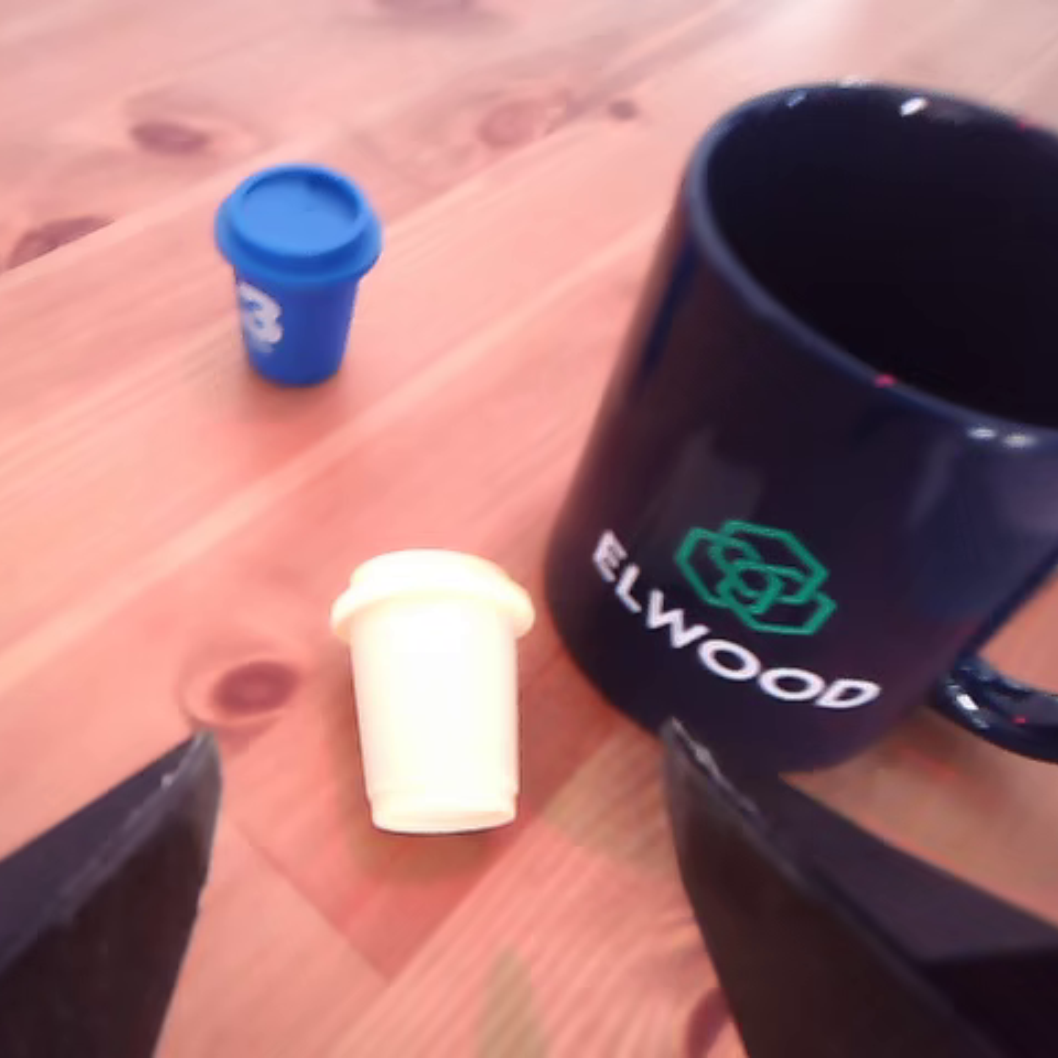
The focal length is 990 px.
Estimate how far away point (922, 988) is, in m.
0.071
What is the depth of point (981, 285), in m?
0.182
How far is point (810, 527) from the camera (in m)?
0.141
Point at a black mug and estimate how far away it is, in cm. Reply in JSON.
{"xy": [838, 463], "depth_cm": 13.1}
